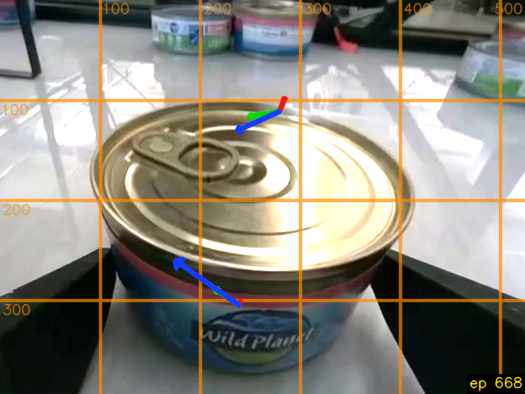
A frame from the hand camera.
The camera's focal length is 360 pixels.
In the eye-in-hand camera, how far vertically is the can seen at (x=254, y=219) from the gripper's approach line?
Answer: 24 mm up
